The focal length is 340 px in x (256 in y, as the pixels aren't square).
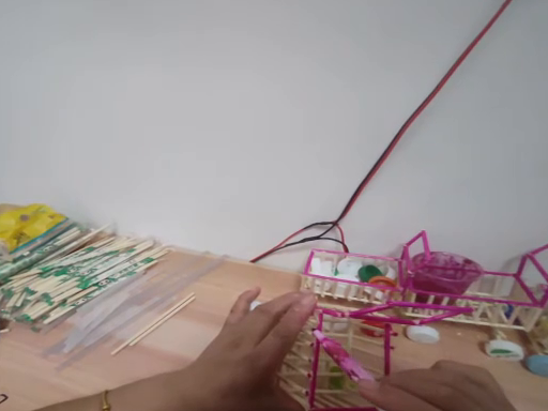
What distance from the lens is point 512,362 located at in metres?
0.444

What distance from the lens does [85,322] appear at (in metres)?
0.368

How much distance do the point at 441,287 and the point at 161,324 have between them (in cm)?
34.6

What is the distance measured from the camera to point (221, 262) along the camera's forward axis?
52.5cm

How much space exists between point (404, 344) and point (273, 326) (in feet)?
0.761

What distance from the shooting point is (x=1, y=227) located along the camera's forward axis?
15.47 inches

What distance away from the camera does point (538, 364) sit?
1.445ft

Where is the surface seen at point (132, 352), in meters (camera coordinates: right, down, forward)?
(-0.160, 0.222, 0.346)

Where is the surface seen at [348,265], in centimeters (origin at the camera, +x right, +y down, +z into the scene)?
(9.3, 10.9, 48.4)

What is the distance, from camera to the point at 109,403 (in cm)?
24.1

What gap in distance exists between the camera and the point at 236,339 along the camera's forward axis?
291 millimetres

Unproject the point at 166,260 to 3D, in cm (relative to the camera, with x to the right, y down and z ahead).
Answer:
(-17.0, 11.6, 50.3)

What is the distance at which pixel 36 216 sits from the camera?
43.8 centimetres

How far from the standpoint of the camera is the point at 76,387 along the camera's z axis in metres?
0.295
